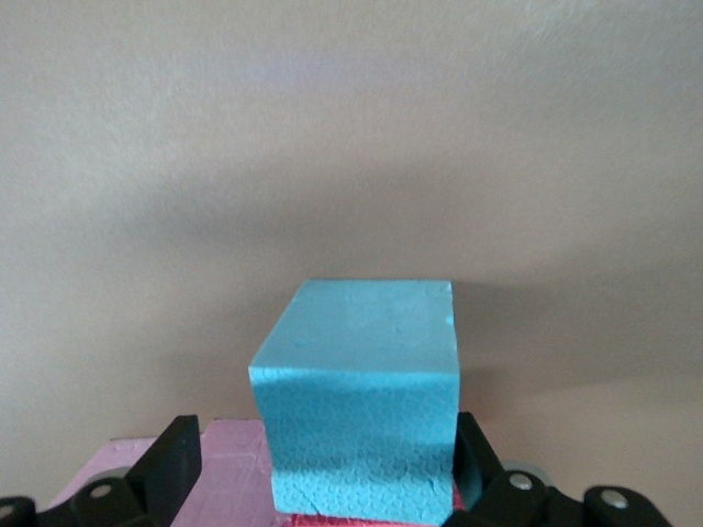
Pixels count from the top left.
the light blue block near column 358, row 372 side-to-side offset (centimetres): right by 1
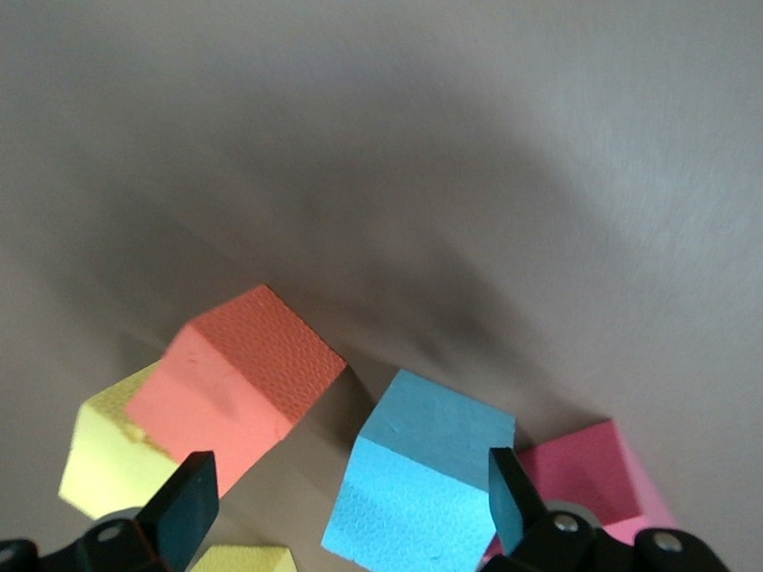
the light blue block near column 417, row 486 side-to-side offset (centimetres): right by 2
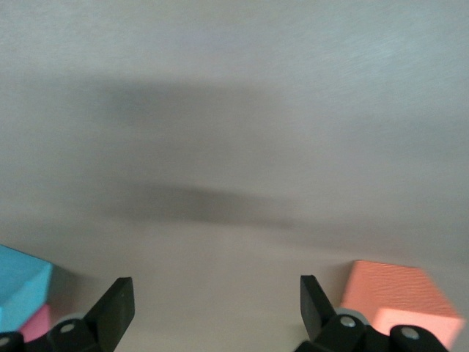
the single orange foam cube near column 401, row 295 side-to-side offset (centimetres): right by 15
